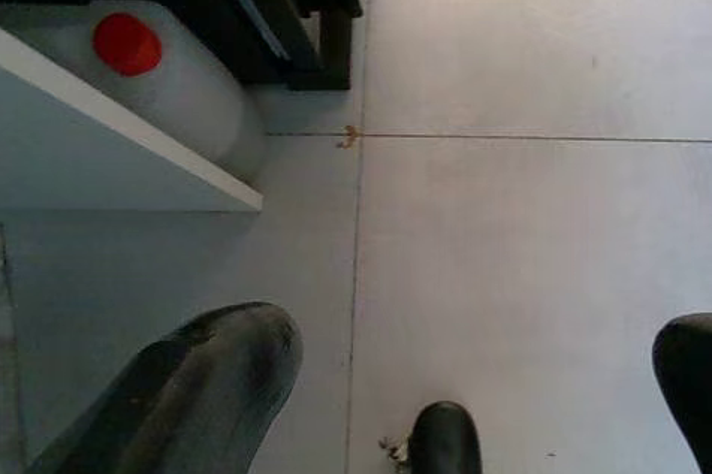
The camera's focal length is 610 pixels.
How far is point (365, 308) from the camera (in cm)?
65.5
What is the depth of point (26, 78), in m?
0.300
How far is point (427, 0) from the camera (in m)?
0.678
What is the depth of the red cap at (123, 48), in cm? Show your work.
Real span ≈ 4.1 cm
Endpoints: (107, 65), (146, 25)
Span in the image = √((146 - 107)² + (65 - 25)²) = 56 px
Distance = focal length · real span / span in the image = 610 · 4.1 / 56 = 44.7 cm
